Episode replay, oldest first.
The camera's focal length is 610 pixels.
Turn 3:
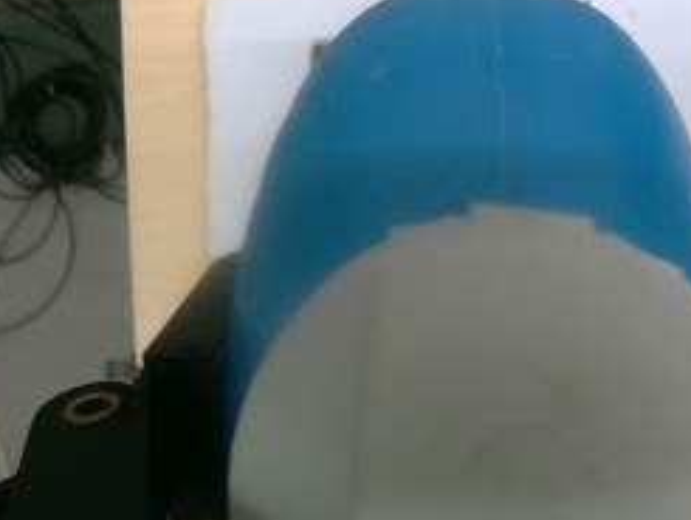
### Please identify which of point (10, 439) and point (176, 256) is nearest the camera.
Point (176, 256).

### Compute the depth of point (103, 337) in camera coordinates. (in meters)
Around 1.3 m.

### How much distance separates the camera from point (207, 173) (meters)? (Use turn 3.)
Around 0.6 m.

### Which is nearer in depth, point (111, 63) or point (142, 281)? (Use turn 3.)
Point (142, 281).

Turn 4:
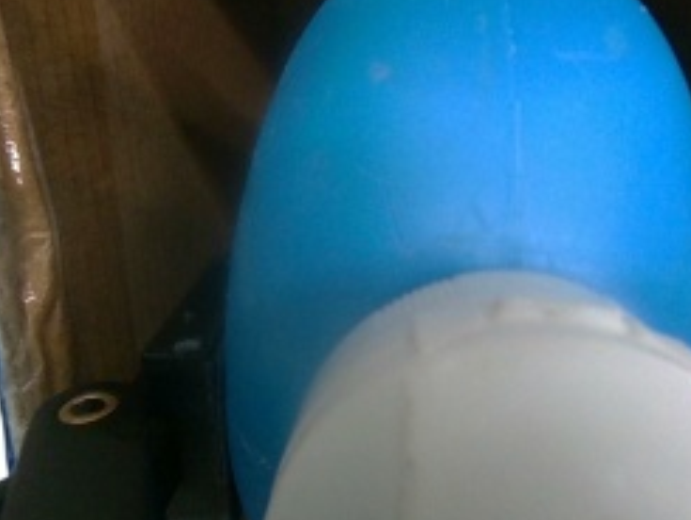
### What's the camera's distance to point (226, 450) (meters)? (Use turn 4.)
Around 0.1 m.

